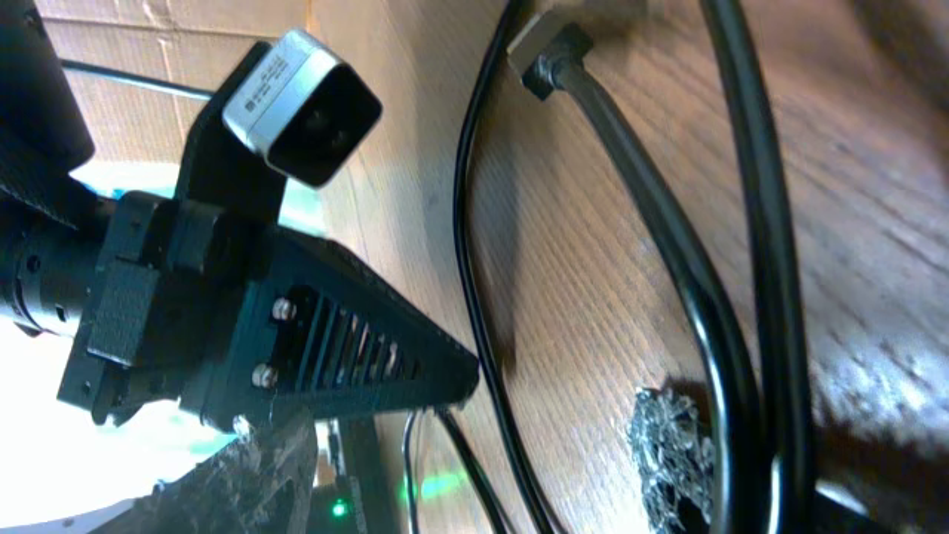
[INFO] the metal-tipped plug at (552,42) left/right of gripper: Right
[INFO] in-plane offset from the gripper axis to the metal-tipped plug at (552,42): Right: 0.016 m and up: 0.072 m
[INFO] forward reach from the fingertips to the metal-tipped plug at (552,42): 0.033 m
